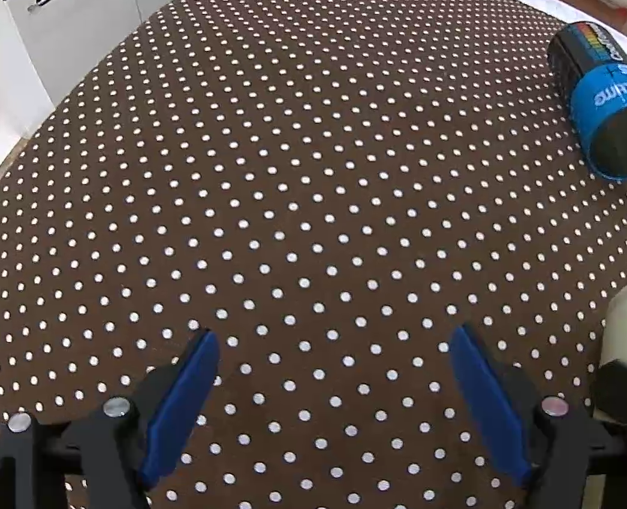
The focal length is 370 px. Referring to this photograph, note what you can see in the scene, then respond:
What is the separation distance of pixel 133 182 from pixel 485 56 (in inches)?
10.30

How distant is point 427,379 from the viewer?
0.429ft

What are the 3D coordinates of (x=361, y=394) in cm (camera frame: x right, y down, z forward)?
(1.7, 5.2, 12.8)

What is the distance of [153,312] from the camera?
140 mm

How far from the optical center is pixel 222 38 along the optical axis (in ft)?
0.751

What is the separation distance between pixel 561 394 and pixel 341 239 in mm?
122

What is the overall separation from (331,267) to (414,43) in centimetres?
19.2

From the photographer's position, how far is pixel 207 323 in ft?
0.459

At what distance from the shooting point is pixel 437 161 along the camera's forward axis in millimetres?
180

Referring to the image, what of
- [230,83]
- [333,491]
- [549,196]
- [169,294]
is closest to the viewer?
[333,491]

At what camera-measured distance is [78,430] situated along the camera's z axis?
6.6 cm

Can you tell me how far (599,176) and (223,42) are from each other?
0.899 feet

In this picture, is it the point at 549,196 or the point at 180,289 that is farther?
the point at 549,196

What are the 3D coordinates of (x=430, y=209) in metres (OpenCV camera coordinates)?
(0.055, -0.021, 0.166)

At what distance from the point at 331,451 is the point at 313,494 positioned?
0.058 feet

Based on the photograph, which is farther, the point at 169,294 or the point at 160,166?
the point at 160,166

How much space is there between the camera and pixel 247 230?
0.521 feet

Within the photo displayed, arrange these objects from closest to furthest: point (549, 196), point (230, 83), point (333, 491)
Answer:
point (333, 491) → point (549, 196) → point (230, 83)

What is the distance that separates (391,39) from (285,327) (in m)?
0.219

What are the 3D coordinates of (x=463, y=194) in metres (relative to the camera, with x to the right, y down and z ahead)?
(0.075, -0.030, 0.171)

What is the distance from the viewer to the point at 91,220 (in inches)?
6.24

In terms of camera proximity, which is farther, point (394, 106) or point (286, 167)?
point (394, 106)

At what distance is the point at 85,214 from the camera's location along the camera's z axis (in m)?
0.160
